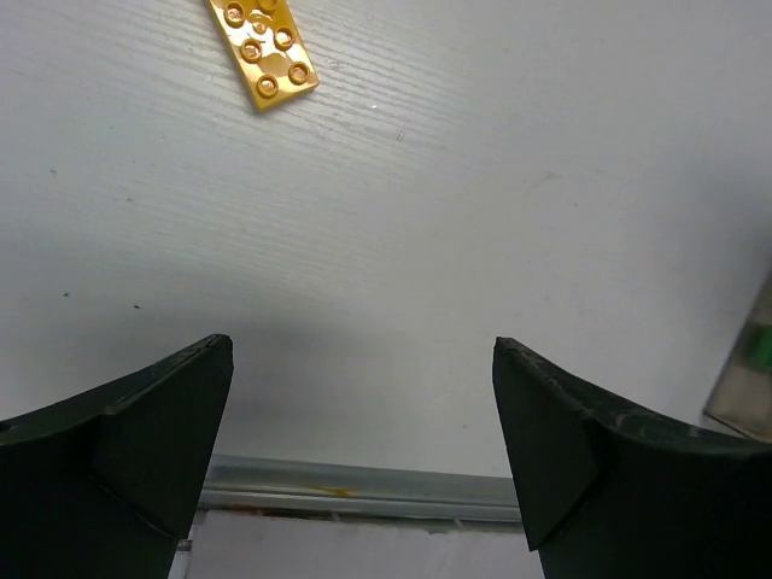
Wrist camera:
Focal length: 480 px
How far apart are the jaw tips and the yellow plate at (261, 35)? Reply in plain English. -> Straight-line range from the fingertips to the yellow plate: 6.1 inches.
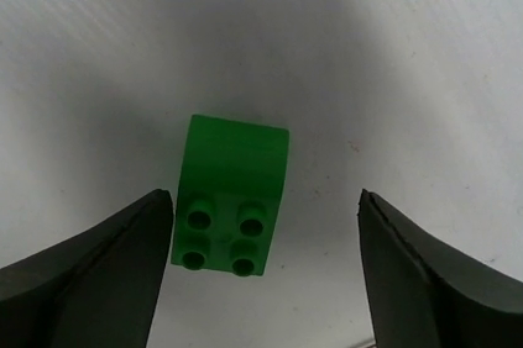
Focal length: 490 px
How far apart are the jaw tips and the green lego at (233, 170)? Reply in plain English. -> Straight-line range from the fingertips to the green lego at (233, 170): 0.6 inches.
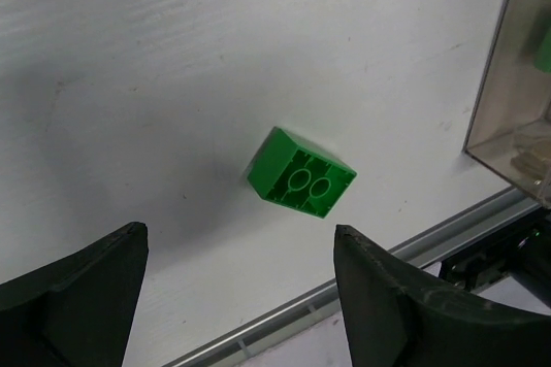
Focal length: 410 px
How far apart are the jaw tips and the green brick at (294, 173)? Reply in plain English. -> Straight-line range from the fingertips to the green brick at (294, 173): 2.3 inches.
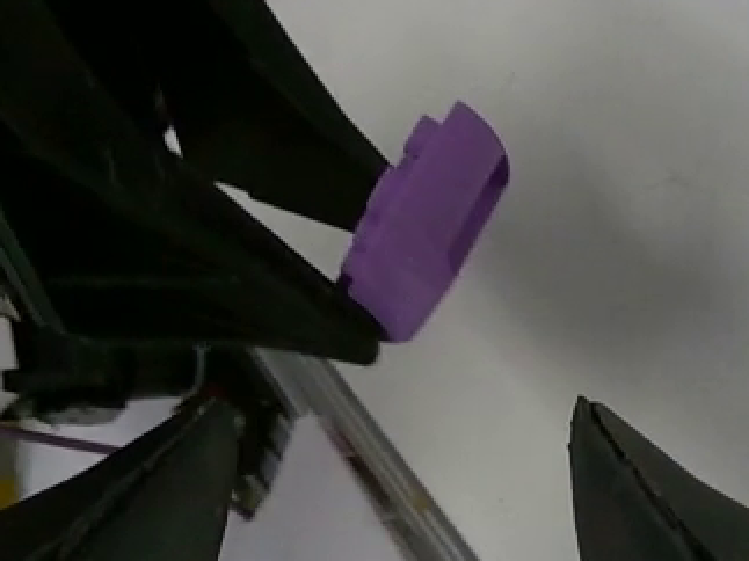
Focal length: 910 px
How far apart are the jaw tips and the purple lego? Reply in plain English. -> Straight-line range from the fingertips to the purple lego: 2.0 inches.
